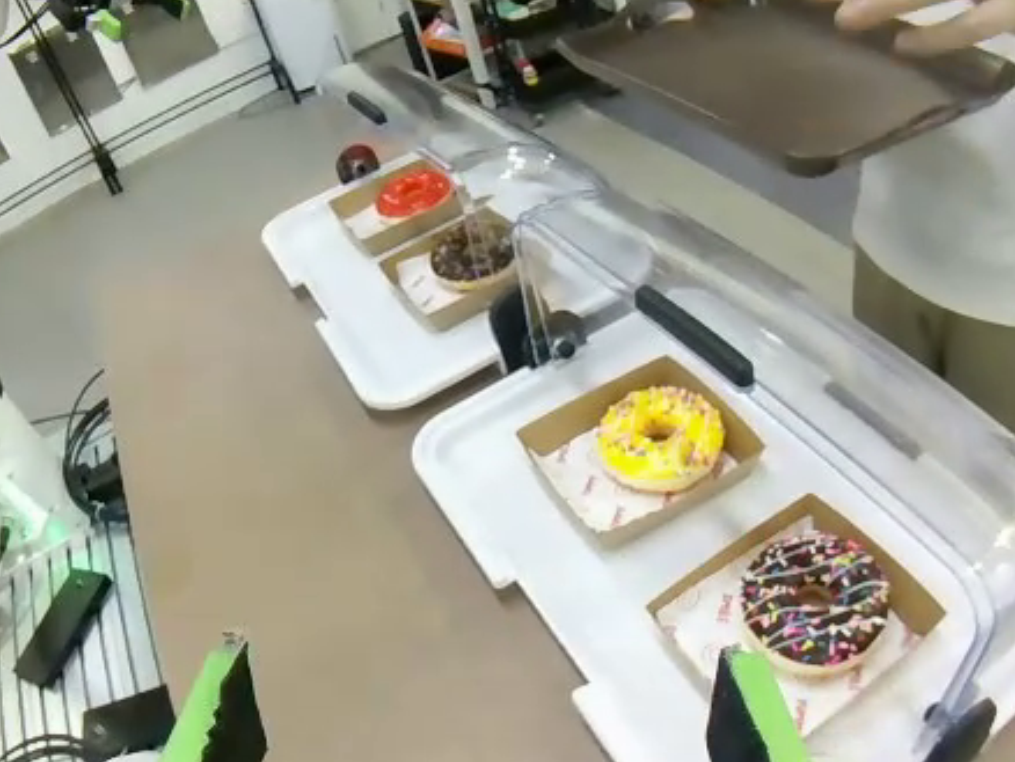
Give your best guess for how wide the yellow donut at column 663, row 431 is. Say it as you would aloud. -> nine centimetres
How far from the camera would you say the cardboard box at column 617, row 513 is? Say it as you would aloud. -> fifty-nine centimetres
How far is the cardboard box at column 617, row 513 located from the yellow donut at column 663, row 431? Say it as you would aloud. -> eight centimetres
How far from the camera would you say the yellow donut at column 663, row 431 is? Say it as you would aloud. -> sixty-two centimetres
